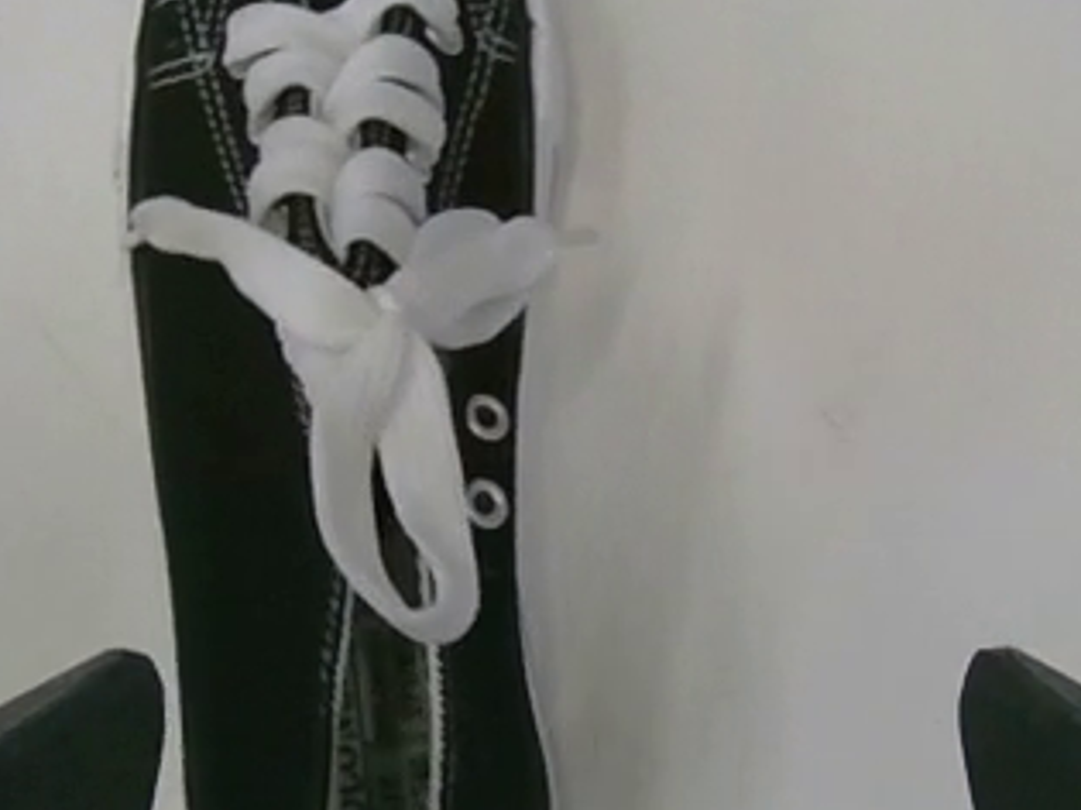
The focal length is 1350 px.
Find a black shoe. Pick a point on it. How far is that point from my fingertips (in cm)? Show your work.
Where the fingertips would meet: at (560, 678), depth ≈ 14.9 cm
Black shoe: at (338, 53), depth ≈ 23.7 cm
Forward = object depth − fingertip depth = 23.7 − 14.9 = 8.8 cm
Right of the fingertips ≈ -4.1 cm
Down from the fingertips ≈ -9.8 cm
Total distance = √(forward² + right² + down²) = √(8.8² + (-4.1)² + (-9.8)²) = 13.8 cm
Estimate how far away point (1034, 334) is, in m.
0.29
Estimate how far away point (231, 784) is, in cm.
21.4
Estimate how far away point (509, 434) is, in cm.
24.6
